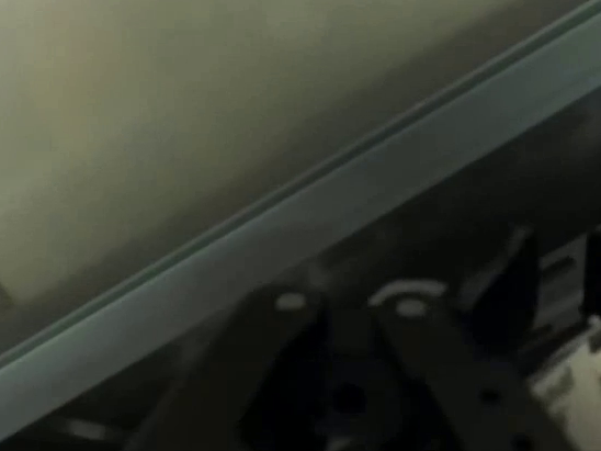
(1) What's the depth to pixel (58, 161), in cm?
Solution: ~19.6 cm.
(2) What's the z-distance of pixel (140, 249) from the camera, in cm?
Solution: ~23.2 cm.
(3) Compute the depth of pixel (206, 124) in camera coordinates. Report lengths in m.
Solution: ~0.198 m.
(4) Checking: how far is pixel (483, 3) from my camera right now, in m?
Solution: ~0.189 m.
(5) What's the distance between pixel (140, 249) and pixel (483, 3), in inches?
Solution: ~4.5 in.
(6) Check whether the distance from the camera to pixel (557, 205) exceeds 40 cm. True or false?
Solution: False.
